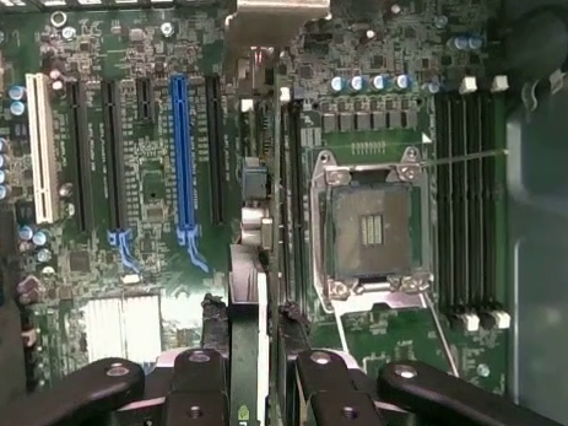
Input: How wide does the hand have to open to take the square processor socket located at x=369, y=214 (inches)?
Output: 1.9 in, roughly.
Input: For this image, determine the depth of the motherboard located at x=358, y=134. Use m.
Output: About 0.302 m.
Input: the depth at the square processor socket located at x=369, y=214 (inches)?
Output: About 11.9 in from the camera.
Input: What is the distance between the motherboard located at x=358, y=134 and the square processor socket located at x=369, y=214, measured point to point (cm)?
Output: That's roughly 5.1 cm.
